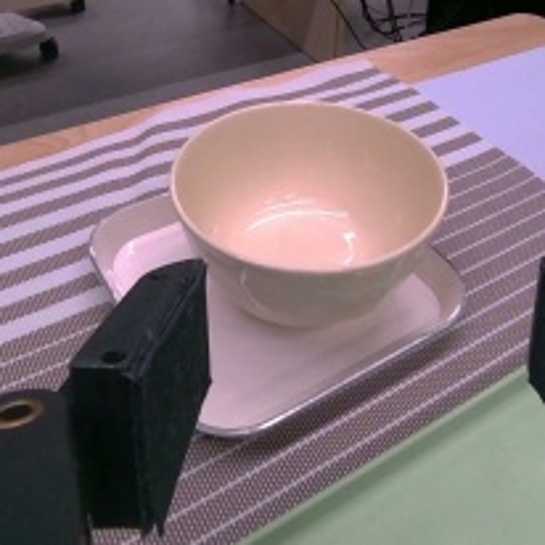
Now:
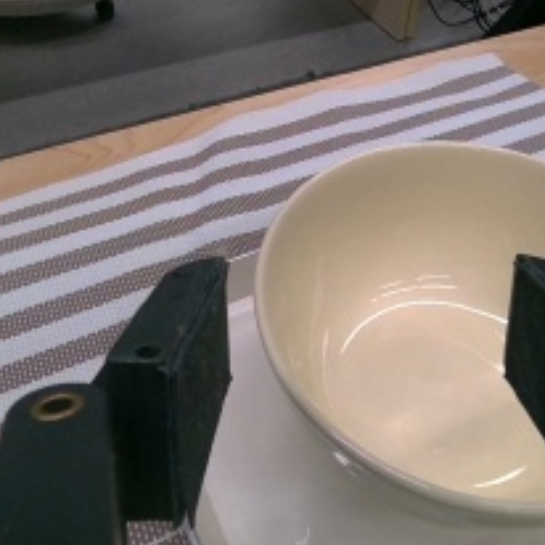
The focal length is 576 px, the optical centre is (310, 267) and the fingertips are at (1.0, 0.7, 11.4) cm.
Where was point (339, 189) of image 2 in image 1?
[226, 134]
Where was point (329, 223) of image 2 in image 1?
[220, 156]
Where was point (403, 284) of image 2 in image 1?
[278, 201]
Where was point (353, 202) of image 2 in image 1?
[236, 142]
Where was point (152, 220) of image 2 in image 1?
[102, 181]
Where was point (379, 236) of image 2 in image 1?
[257, 167]
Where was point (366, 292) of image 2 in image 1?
[253, 206]
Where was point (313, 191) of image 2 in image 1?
[205, 136]
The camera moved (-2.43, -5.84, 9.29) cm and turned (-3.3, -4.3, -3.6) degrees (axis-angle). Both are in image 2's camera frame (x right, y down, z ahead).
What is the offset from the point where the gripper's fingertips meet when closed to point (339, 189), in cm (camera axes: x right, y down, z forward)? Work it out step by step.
Same point in image 1: (226, 134)
Lens distortion: small
Corrected for the turn = (226, 134) rotated by (3.3, 4.3, 3.6) degrees = (278, 96)
Parallax in y = 96 - 189 = -93 px
Pixels from centre = 96 - 267 = -171 px
Depth = (focal length × move down - pixels from centre × move ahead) / parallax = (576 × (-5.84) - (-171) × 9.29) / (-93) = (-3363.84 - (-1588.59)) / (-93) = -1775.25 / (-93) = 19.1 cm
Right of the camera = (x - centre x) × depth / focal length = (339 - 310) × 19.1 / 576 = 1.0 cm
Down from the camera = (y - centre y) × depth / focal length = (189 - 267) × 19.1 / 576 = -2.6 cm
Offset = (right, down, depth) - fingertips = (1.0, -2.6, 19.1) - (1.0, 0.7, 11.4) = (0.0, -3.3, 7.7) cm
Between the fingers? no
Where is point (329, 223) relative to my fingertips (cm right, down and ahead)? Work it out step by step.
Same point in image 1: (220, 156)
Lens distortion: small
Corrected for the turn = (220, 156) rotated by (3.3, 4.3, 3.6) degrees = (271, 118)
Parallax in y = 118 - 223 = -105 px
Pixels from centre = 118 - 267 = -149 px
Depth = (focal length × move down - pixels from centre × move ahead) / parallax = (576 × (-5.84) - (-149) × 9.29) / (-105) = (-3363.84 - (-1384.21)) / (-105) = -1979.63 / (-105) = 18.9 cm
Right of the camera = (x - centre x) × depth / focal length = (329 - 310) × 18.9 / 576 = 0.6 cm
Down from the camera = (y - centre y) × depth / focal length = (223 - 267) × 18.9 / 576 = -1.4 cm
Offset = (right, down, depth) - fingertips = (0.6, -1.4, 18.9) - (1.0, 0.7, 11.4) = (-0.4, -2.1, 7.5) cm
Between the fingers? no
